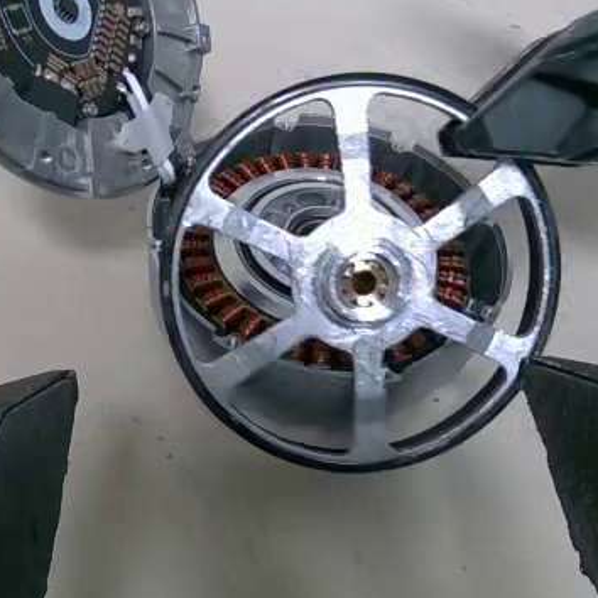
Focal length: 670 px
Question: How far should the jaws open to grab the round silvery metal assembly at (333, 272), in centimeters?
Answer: 7.8 cm

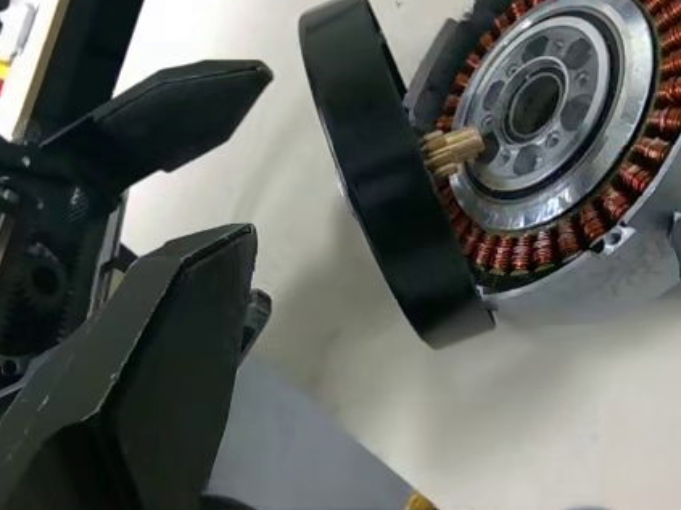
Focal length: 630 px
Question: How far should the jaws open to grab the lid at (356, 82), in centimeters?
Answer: 1.7 cm

